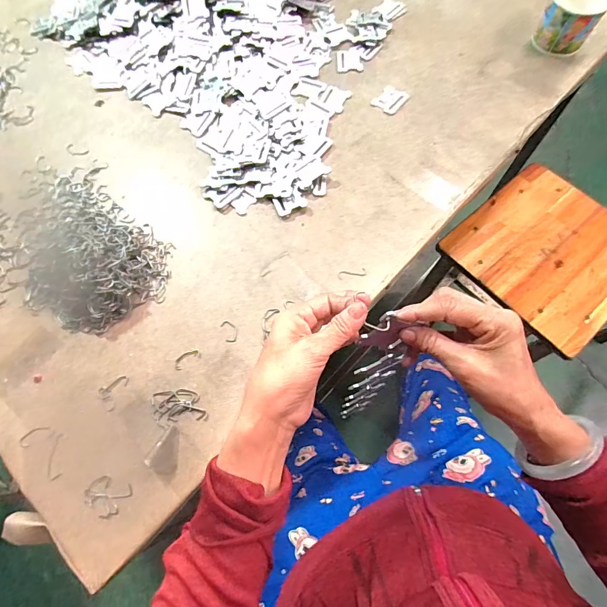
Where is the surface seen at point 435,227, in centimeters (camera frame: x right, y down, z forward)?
(18.5, -10.6, 51.3)

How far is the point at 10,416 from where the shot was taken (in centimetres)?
44.5

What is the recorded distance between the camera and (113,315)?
479 millimetres

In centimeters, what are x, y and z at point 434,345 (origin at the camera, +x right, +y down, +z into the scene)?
(10.2, 3.3, 28.6)

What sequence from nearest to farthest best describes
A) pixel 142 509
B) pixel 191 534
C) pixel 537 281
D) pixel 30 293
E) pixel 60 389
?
pixel 191 534 → pixel 142 509 → pixel 60 389 → pixel 30 293 → pixel 537 281

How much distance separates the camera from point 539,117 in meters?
0.575

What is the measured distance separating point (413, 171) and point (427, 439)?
40.7cm

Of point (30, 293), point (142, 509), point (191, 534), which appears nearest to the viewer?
point (191, 534)

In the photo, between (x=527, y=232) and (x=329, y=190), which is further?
(x=527, y=232)

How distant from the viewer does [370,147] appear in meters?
0.579

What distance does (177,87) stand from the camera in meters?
0.631

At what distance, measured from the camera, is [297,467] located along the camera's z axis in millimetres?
578

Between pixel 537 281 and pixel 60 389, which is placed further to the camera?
pixel 537 281

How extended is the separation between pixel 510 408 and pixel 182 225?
1.544ft

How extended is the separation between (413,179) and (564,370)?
109.2 centimetres

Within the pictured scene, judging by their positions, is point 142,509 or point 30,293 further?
point 30,293

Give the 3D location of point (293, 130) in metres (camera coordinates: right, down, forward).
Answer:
(-0.016, -0.271, 0.574)

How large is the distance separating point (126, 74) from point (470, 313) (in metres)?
0.716

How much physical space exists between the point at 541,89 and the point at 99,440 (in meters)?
0.824

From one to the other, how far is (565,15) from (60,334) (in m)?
0.880

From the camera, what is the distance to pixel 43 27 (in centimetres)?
71.5

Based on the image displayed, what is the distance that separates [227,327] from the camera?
18.75 inches

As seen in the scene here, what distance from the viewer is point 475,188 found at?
0.537 meters
